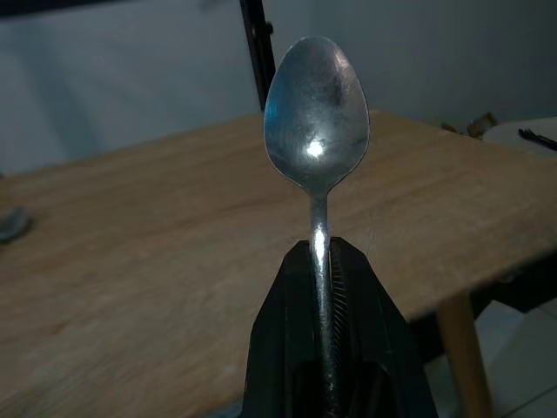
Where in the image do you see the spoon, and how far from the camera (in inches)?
(317, 122), 4.7 in

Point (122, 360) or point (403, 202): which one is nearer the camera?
Point (122, 360)

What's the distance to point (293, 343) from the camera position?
About 2.7 in

